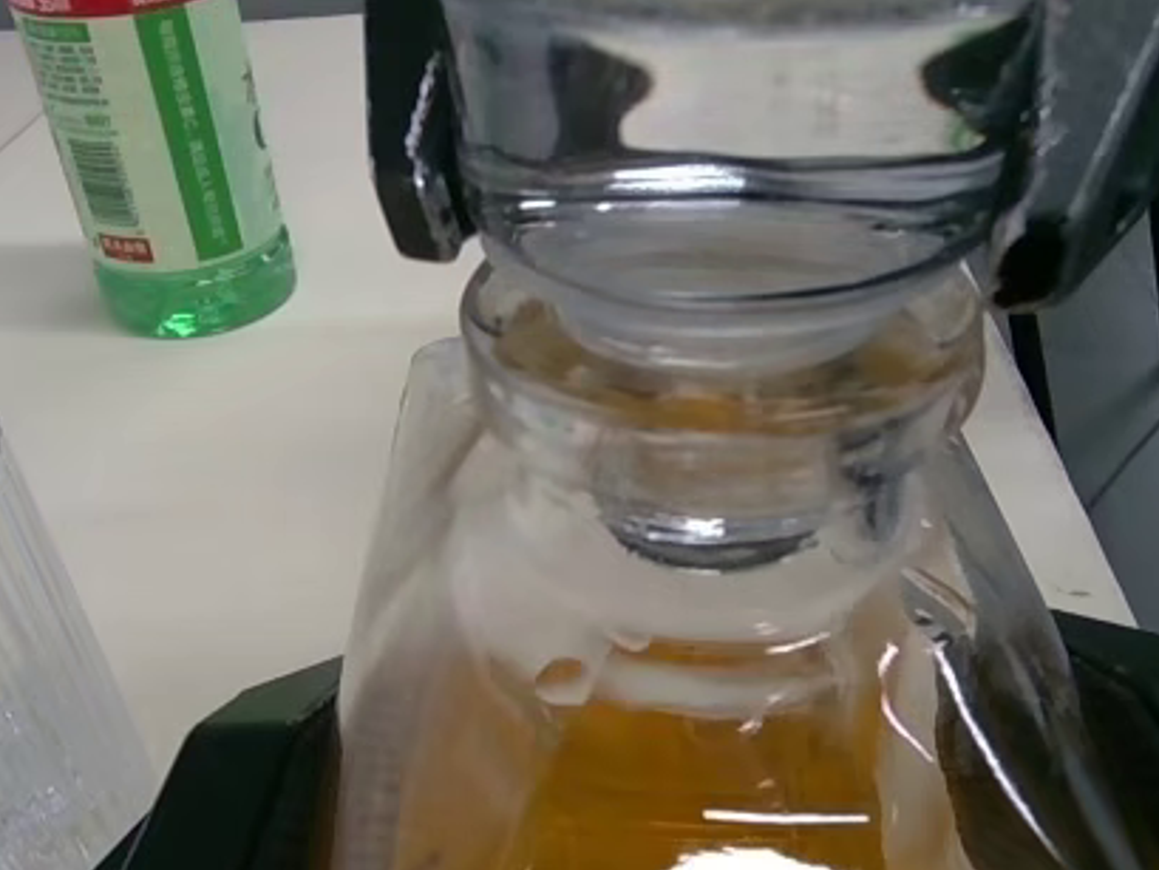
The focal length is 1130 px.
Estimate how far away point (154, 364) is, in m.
0.359
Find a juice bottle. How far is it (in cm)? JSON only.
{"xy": [148, 128], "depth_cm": 32.1}
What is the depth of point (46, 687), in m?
0.158
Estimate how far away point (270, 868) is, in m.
0.066
